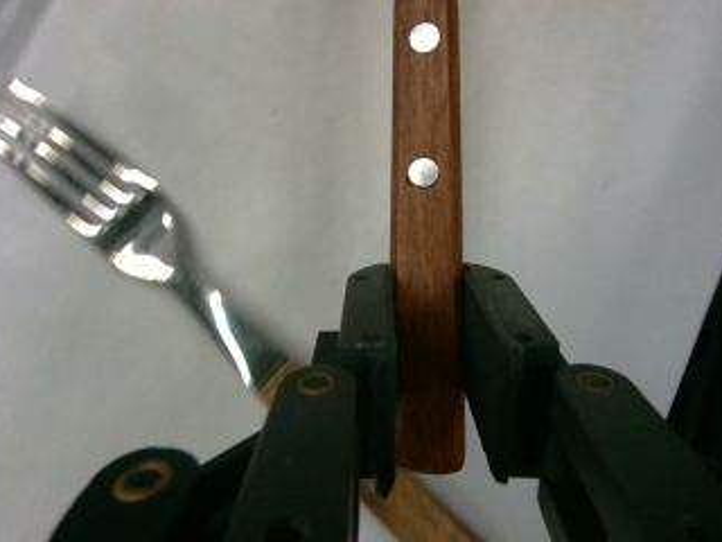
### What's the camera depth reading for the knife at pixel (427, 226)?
8.7 cm

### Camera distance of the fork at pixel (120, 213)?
14.6 cm

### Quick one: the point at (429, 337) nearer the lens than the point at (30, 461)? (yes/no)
yes

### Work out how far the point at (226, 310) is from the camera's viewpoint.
14.4 cm

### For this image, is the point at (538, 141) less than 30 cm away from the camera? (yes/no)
yes

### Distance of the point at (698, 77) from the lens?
15.0 cm

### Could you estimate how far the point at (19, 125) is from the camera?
14.9 cm

